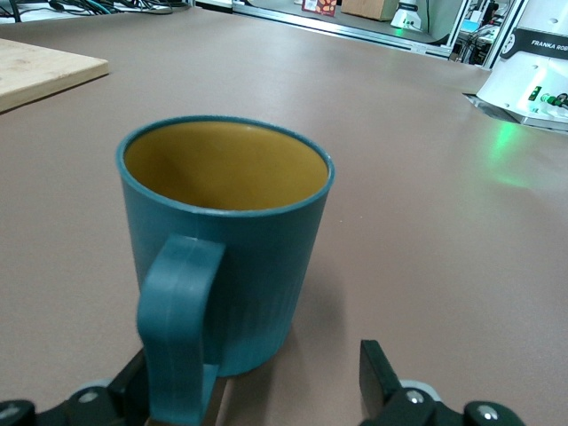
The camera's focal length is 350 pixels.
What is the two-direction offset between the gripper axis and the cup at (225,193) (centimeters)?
Left: 2.1 cm and up: 7.3 cm
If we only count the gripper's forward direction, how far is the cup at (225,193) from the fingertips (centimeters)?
1.7 cm
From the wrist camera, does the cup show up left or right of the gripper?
Left
